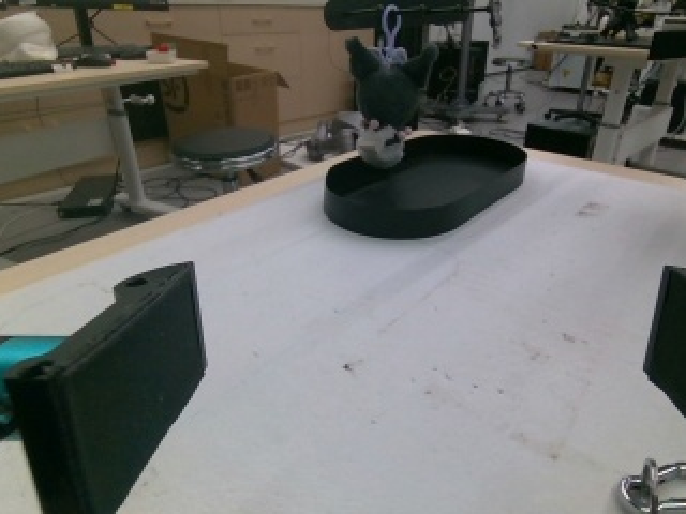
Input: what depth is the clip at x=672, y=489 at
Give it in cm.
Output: 19.9 centimetres
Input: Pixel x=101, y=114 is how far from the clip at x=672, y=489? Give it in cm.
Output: 228.6 centimetres
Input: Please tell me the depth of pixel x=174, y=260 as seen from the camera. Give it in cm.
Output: 39.6 centimetres
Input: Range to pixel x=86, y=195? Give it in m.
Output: 2.188 metres
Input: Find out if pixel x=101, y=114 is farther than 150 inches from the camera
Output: No
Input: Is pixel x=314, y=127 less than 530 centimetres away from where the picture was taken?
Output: Yes
